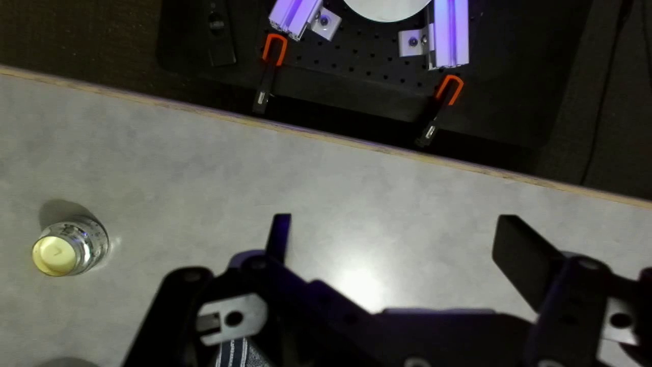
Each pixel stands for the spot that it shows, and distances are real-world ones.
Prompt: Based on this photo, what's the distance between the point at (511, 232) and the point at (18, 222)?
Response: 25.4 inches.

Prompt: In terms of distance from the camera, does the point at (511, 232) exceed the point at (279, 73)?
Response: No.

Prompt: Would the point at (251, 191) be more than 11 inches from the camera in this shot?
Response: Yes.

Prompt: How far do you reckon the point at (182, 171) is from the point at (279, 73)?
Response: 7.7 inches.

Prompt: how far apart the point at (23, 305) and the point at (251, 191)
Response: 15.2 inches.

